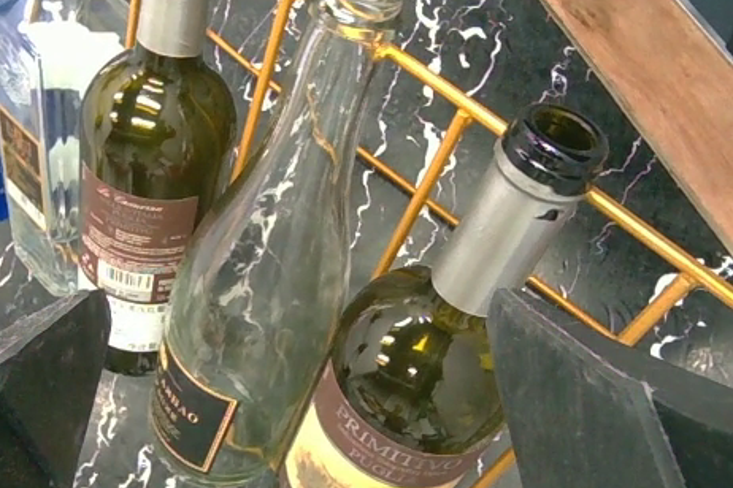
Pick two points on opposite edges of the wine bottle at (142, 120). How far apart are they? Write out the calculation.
Actual size ≈ 6.9 cm
Edge pixels: (83, 120), (235, 122)
Size in the image = √((235 - 83)² + (122 - 120)²) = 152 px
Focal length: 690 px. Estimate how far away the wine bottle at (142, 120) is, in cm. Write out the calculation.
Distance from the camera = focal length × actual size / size in the image = 690 × 6.9 / 152 = 31.3 cm
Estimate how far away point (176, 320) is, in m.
0.32
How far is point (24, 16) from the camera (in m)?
0.33
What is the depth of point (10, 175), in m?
0.41
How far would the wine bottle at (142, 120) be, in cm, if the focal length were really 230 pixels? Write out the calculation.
Distance from the camera = focal length × actual size / size in the image = 230 × 6.9 / 152 = 10.4 cm
